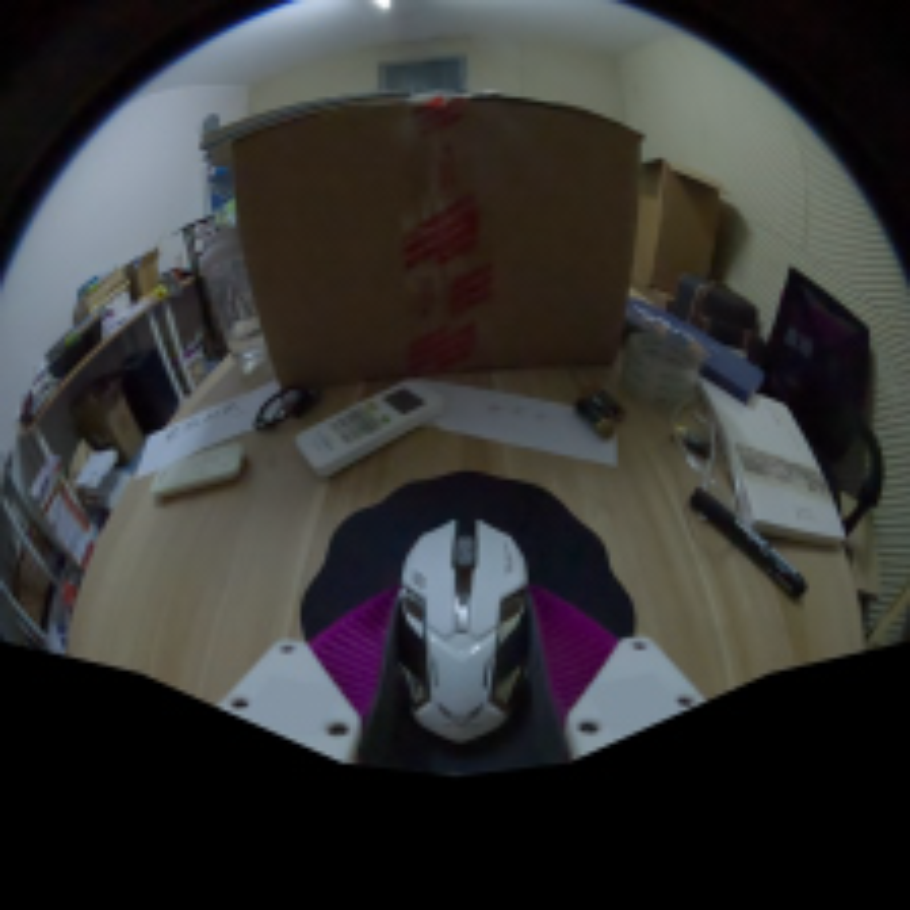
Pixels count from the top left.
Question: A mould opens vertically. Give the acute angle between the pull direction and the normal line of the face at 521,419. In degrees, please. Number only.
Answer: 1

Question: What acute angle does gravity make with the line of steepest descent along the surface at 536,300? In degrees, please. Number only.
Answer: 3

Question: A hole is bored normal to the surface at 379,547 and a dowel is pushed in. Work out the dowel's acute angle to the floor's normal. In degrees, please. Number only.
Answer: 1

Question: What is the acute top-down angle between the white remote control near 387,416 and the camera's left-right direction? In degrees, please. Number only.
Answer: 41

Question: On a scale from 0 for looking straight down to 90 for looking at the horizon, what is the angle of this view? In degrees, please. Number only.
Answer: 48

